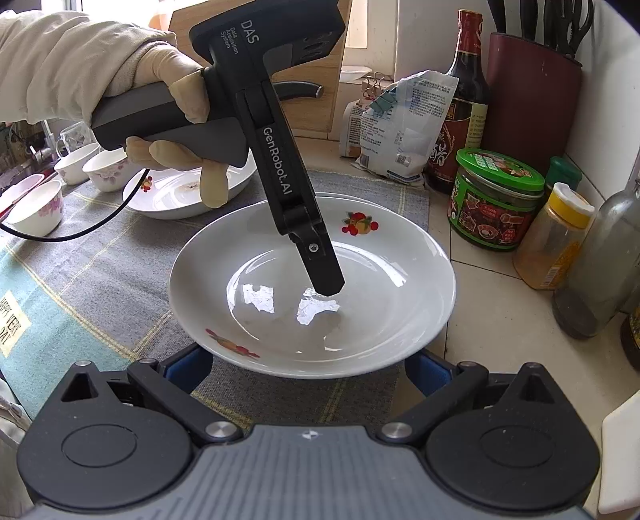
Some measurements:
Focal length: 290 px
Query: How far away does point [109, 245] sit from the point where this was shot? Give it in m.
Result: roughly 0.29 m
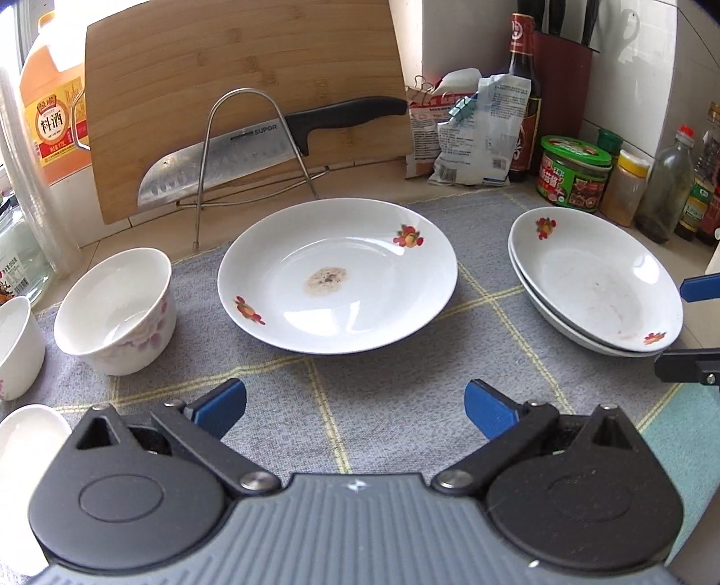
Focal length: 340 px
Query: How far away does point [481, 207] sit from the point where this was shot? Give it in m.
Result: roughly 0.36 m
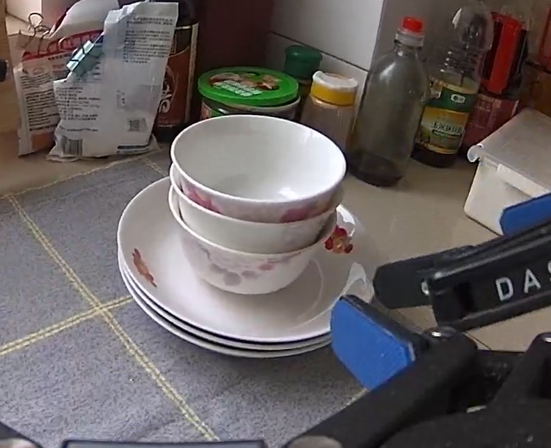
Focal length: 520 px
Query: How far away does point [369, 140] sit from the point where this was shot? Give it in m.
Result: roughly 0.53 m
